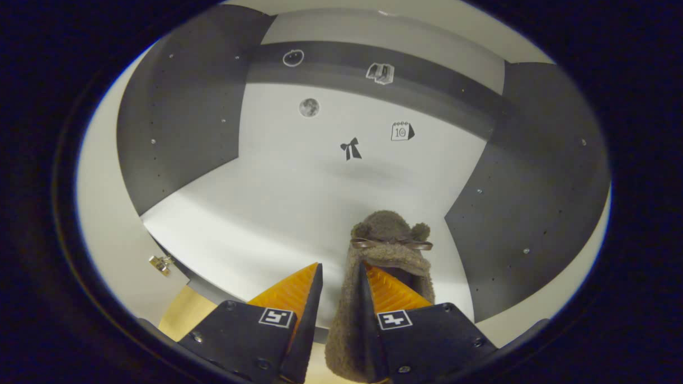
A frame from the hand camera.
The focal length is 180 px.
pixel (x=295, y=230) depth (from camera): 8.7 inches
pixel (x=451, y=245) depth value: 10.0 inches
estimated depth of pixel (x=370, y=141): 11.3 inches
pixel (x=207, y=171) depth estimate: 10.7 inches
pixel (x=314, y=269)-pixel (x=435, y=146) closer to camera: Pixel (x=314, y=269)
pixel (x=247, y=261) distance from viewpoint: 6.2 inches
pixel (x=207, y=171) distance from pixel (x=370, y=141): 12.3 inches
